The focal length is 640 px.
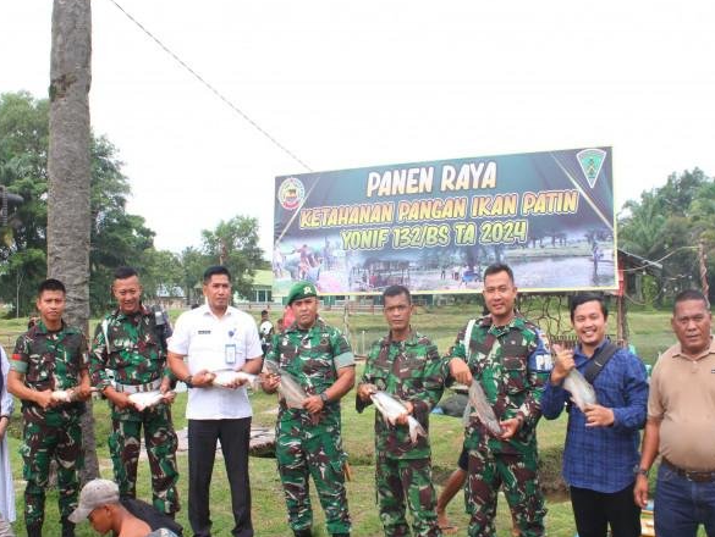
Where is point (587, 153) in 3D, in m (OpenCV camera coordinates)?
(4.55, -2.29, 12.71)

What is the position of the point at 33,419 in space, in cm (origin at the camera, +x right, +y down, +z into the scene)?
(-220, 102, 437)

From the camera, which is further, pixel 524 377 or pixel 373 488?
pixel 373 488

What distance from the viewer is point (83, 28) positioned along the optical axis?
5.89 meters

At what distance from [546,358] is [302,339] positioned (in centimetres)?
160

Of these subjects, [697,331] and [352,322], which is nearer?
[697,331]

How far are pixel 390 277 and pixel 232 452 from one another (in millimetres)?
10906

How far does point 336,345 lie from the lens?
4356mm

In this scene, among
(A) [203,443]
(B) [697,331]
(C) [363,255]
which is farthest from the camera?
(C) [363,255]

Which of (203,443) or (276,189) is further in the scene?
(276,189)

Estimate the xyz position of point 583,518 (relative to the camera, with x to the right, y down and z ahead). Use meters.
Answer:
(1.25, 1.39, 3.59)

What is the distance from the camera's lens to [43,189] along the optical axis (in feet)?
101

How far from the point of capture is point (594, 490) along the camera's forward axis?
138 inches

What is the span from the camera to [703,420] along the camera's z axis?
10.6ft

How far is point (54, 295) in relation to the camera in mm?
4482

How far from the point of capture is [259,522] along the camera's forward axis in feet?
17.2

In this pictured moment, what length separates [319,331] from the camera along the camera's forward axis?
439 centimetres

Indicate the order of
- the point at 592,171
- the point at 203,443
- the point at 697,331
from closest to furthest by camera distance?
the point at 697,331 → the point at 203,443 → the point at 592,171

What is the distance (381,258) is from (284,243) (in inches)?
112

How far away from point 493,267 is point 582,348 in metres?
0.69

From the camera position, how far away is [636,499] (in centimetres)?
343

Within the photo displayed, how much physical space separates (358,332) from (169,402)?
2194cm

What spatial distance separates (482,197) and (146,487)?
9905 millimetres
